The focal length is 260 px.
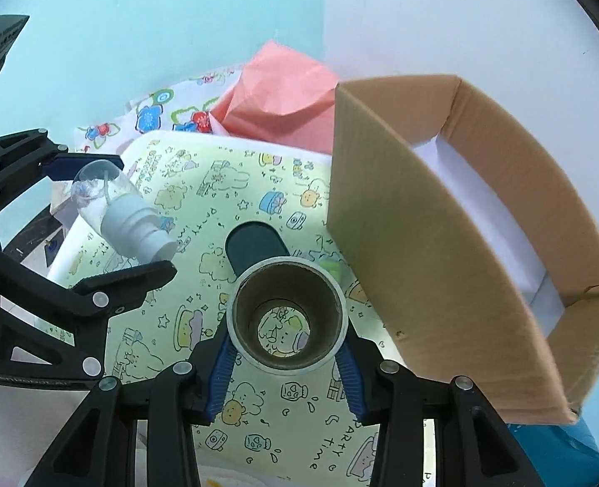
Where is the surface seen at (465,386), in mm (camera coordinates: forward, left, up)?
(58, -53, -44)

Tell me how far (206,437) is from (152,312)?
0.114 metres

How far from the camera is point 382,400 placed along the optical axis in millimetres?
63

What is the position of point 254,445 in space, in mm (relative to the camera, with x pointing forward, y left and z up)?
(154, 33, -159)

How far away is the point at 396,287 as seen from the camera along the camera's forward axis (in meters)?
0.165

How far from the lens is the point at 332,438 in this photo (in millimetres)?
169

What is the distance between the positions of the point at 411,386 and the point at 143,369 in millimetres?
187

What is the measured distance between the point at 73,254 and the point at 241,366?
21.1 centimetres

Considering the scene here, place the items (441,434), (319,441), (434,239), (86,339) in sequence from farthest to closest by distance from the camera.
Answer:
(319,441), (434,239), (86,339), (441,434)

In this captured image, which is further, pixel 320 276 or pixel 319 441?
pixel 319 441

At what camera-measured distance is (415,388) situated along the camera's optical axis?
0.202 feet

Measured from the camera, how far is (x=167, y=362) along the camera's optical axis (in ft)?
0.553

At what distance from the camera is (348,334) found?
3.70 inches

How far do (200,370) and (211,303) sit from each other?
5.82 inches

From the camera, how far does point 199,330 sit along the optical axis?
19.9 centimetres

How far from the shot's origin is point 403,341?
18.2 cm

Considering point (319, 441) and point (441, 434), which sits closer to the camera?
point (441, 434)

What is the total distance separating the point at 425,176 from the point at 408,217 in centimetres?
2.8

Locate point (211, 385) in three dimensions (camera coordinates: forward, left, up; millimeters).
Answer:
(67, 27, -44)

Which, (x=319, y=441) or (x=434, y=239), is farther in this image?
(x=319, y=441)

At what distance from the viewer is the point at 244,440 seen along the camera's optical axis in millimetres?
154

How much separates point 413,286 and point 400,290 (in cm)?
1.6

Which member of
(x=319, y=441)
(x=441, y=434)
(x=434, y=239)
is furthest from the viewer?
(x=319, y=441)
